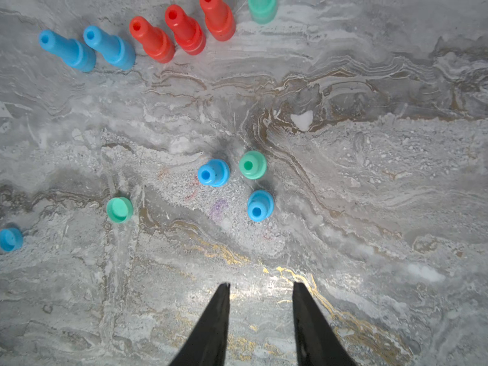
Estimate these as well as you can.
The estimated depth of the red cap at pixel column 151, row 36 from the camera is 18.2 centimetres.
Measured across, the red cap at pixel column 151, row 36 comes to 2.3 centimetres.
